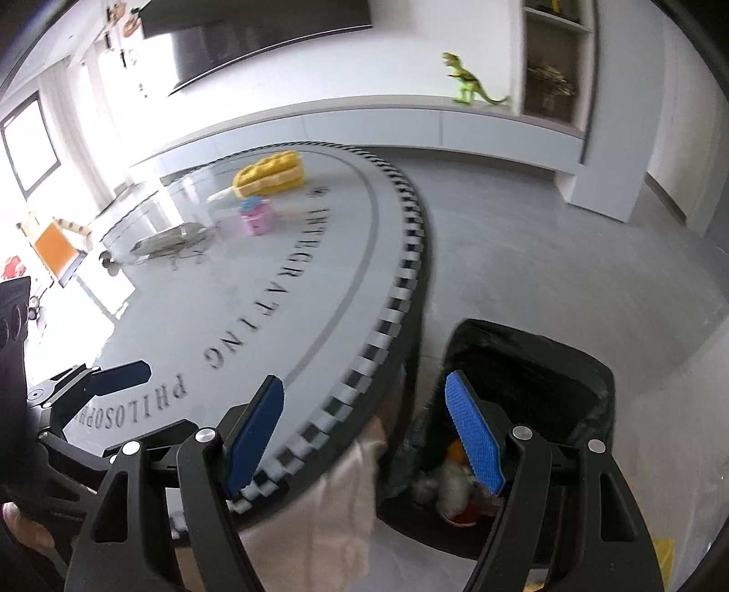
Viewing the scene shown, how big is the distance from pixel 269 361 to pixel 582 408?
1.555 ft

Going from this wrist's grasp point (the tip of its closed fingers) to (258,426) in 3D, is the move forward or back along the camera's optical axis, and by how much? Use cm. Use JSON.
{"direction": "back", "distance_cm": 4.5}

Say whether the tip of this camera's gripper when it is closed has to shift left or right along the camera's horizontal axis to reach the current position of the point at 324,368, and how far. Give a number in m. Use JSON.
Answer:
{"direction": "left", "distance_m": 0.031}

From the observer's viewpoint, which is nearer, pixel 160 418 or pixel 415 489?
pixel 160 418

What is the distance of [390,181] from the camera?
1.181ft

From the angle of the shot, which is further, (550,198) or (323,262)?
(550,198)

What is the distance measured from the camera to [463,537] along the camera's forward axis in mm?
326

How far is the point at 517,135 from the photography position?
34.68 inches

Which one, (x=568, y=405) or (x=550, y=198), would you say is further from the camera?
(x=550, y=198)

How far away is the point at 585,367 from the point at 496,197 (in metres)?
0.967

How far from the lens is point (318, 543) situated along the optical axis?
0.166 meters

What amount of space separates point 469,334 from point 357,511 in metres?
0.311

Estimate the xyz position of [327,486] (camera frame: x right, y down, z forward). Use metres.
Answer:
(-0.038, 0.179, 0.237)

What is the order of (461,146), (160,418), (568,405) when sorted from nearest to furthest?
1. (160,418)
2. (568,405)
3. (461,146)

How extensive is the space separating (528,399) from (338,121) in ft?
4.211

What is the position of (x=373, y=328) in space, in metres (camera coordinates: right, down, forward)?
(0.006, 0.016, 0.214)

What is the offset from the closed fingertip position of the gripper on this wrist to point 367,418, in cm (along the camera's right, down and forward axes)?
(0.0, 3.6, 4.4)

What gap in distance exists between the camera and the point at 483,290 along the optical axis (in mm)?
766

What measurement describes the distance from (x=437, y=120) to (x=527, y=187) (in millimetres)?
558

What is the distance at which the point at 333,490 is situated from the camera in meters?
0.235

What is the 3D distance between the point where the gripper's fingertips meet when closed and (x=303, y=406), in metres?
0.073

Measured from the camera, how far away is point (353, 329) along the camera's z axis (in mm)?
215

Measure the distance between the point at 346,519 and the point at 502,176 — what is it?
1.510 meters

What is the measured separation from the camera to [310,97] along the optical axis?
1240 mm

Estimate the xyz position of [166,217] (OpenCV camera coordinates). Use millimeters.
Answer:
(-384, -174, 420)

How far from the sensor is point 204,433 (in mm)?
68

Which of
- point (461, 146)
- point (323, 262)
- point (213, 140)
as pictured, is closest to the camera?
point (323, 262)
